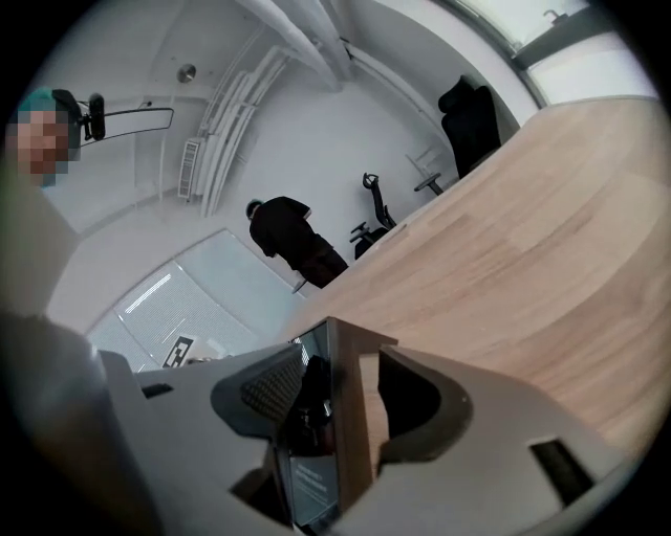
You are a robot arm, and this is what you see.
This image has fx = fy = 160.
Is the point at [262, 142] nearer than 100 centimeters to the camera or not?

no

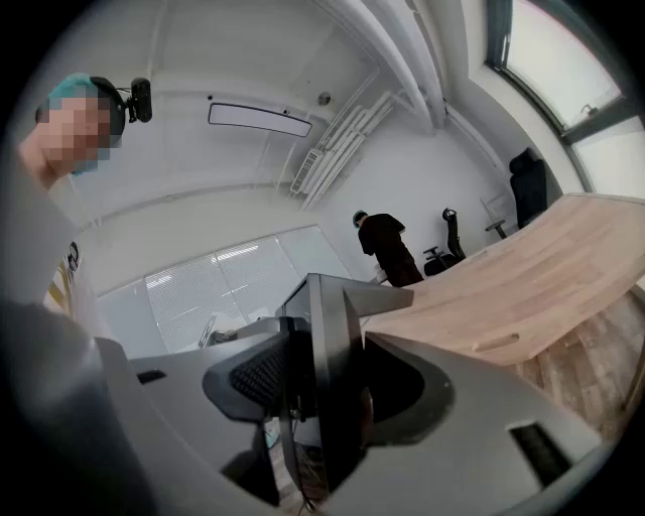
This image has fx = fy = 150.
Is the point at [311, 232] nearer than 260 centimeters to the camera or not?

no

